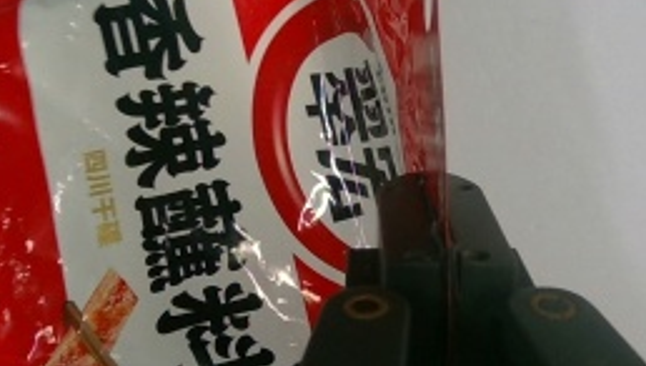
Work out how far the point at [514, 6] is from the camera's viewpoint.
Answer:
Looks like 163 mm.
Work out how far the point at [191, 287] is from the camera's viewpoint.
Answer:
Looks like 148 mm.
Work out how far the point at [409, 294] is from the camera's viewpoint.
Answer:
Looks like 81 mm.
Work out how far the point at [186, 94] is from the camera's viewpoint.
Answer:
Looks like 157 mm.
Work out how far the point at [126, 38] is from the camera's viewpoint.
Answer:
Looks like 158 mm.
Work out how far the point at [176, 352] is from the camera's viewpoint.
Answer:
Looks like 145 mm.
